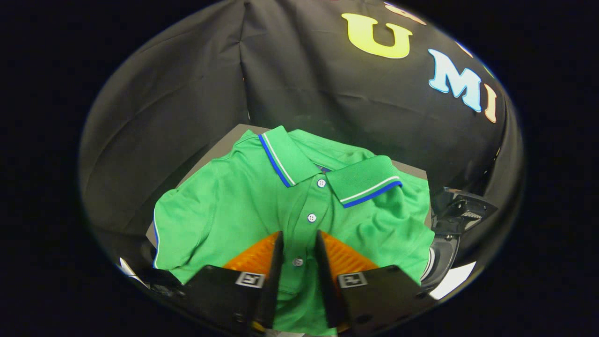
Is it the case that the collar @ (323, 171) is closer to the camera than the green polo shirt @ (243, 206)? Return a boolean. false
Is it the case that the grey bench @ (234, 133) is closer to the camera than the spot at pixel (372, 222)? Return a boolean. false
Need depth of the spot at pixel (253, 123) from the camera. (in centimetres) about 77.9 centimetres
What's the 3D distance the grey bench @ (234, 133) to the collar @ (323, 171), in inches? about 9.0 inches
